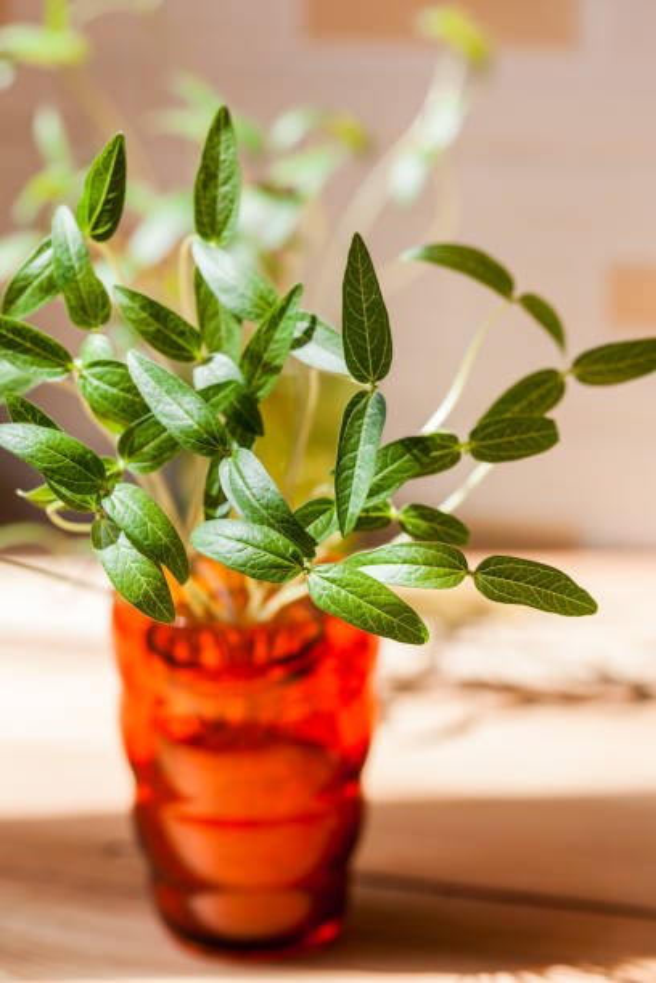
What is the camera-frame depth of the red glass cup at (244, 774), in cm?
72.2
